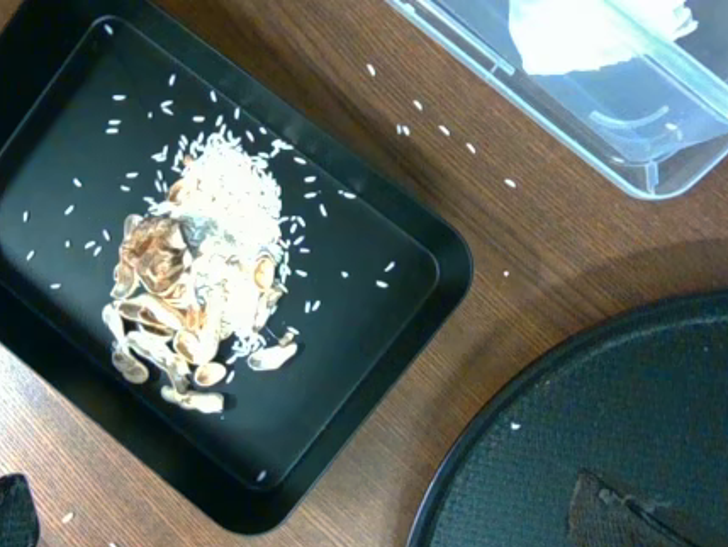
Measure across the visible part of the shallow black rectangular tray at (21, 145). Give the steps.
True size ~ 19.2 cm
Edges: (54, 386), (281, 103)
Size in the image = sqrt((281 - 54)**2 + (386 - 103)**2) = 363 px
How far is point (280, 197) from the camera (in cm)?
31.0
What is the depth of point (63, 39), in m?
0.314
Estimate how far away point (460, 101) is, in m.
0.304
